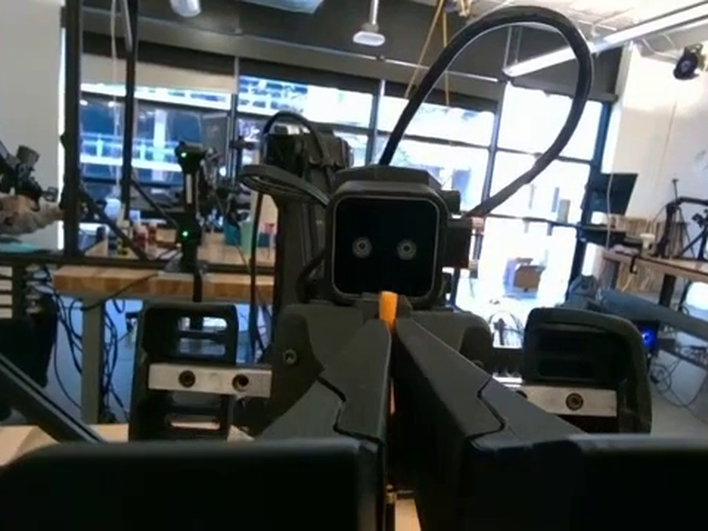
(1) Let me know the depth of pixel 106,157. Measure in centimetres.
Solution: 364.4 cm
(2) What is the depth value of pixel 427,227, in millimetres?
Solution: 194 mm
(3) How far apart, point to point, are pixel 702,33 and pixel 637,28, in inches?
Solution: 53.3 in
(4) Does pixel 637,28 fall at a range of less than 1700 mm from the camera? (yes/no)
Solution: No
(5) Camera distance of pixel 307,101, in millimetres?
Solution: 4564 mm
